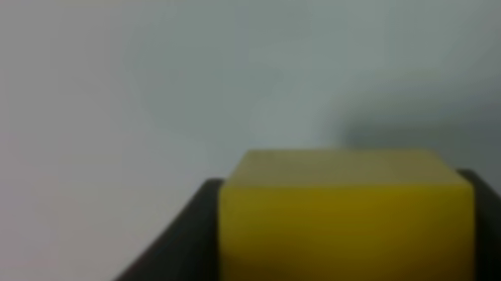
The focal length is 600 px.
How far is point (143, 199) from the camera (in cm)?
19.3
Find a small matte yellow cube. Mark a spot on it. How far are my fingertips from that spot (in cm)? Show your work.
Where the fingertips would meet: at (326, 204), depth ≈ 12.0 cm
Small matte yellow cube: at (365, 219), depth ≈ 9.2 cm
Ahead = object depth - fingertip depth = 9.2 - 12.0 = -2.8 cm
Right of the fingertips ≈ 0.5 cm
Down from the fingertips ≈ -0.5 cm
Total distance = √(ahead² + right² + down²) = √((-2.8)² + 0.5² + (-0.5)²) = 2.9 cm
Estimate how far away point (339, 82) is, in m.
0.18
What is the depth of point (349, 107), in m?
0.18
